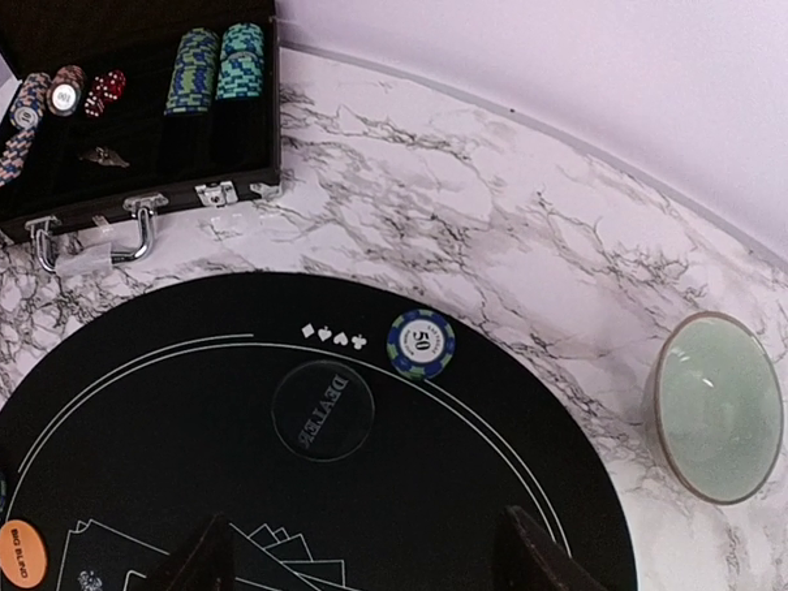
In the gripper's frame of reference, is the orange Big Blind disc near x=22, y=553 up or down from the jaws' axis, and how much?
Down 15.7 cm.
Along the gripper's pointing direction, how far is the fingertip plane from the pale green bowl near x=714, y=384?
12.8 cm.
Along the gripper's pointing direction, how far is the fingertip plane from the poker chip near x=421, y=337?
16.9 cm.
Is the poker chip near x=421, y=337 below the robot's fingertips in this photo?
No.
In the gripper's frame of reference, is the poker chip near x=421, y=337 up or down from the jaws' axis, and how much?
Down 4.3 cm.
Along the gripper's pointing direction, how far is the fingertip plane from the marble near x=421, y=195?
26.9 cm.
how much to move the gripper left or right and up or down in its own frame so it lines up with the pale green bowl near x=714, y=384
Right 24.0 cm, down 6.2 cm.
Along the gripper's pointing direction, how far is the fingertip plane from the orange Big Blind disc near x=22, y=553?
6.0 cm.
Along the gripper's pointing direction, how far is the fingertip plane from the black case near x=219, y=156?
26.8 cm.
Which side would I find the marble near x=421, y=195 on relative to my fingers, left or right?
Right.
